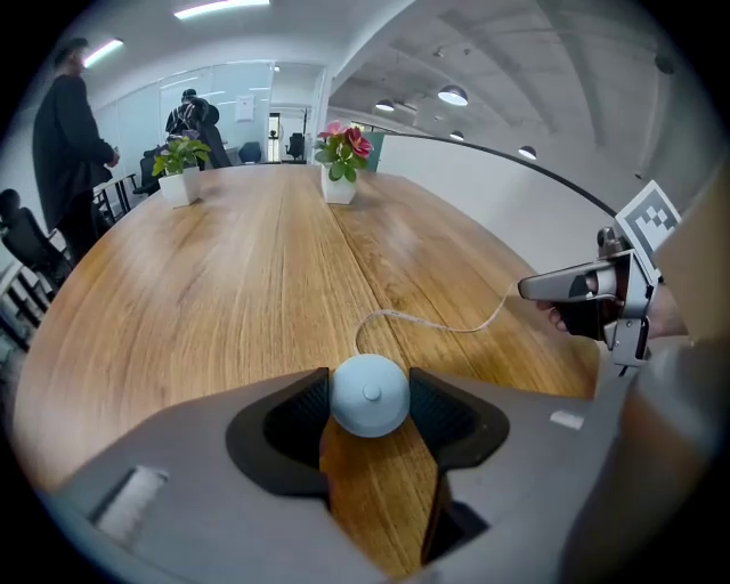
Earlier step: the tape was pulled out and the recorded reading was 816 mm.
How far does the camera sit from the tape measure at (371, 395)? [millimeters] A rough figure will do. Reply in plain English.
Answer: The z-distance from the camera to the tape measure at (371, 395) is 84 millimetres.
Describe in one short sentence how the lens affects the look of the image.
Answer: The wide fisheye lens bends straight lines and leaves the corners black.
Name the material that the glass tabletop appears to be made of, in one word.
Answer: Wood
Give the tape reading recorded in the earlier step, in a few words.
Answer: 816 mm
What's the difference between how far the point at (307, 248) is and how far the point at (303, 294) is from the camera? [millimeters] A rough figure will do. Reply in plain English.
Answer: In this image, the point at (307, 248) is behind the point at (303, 294) by roughly 50 millimetres.
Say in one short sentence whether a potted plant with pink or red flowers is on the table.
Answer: Yes, a potted plant with pink and red flowers is on the table.
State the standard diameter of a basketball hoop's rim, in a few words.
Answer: 18 inches (about 46 cm)
What is the distance between the camera and the point at (370, 129)? [millimeters] A rough figure will do. Reply in plain English.
Answer: The estimated depth of the point at (370, 129) from the camera is 4614 millimetres.
